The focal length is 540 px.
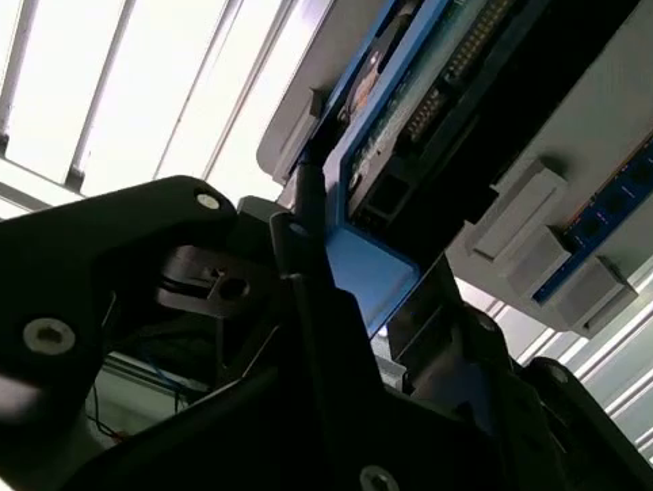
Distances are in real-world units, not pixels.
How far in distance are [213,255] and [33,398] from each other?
4.5 centimetres

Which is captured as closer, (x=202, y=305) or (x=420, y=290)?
(x=202, y=305)

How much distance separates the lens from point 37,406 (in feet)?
0.201

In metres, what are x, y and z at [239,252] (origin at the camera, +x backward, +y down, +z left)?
(-0.108, 0.002, 0.018)

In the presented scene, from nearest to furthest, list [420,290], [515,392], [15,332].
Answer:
[15,332], [515,392], [420,290]

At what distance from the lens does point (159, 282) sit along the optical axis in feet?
0.329

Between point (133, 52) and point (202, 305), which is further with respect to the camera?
point (133, 52)

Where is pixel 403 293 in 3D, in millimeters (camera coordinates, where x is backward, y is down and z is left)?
(-120, 11, -17)

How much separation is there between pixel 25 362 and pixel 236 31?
8.27 inches

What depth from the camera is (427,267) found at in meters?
0.118

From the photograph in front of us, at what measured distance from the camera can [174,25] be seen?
0.240m

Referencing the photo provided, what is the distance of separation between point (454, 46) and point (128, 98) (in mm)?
198

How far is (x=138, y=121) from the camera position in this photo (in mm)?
262

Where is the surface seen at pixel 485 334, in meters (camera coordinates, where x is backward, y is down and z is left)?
(-0.114, 0.019, -0.034)

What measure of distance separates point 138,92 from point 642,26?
0.736ft

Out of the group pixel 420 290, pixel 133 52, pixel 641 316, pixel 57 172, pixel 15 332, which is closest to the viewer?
pixel 15 332

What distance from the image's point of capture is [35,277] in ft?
0.237

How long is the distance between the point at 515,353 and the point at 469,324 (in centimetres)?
23.6

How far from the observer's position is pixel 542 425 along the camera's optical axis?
0.088 m

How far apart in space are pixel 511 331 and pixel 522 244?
0.069 meters

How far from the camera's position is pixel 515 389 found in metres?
0.094

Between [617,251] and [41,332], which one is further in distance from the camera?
[617,251]

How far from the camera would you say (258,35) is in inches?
9.50
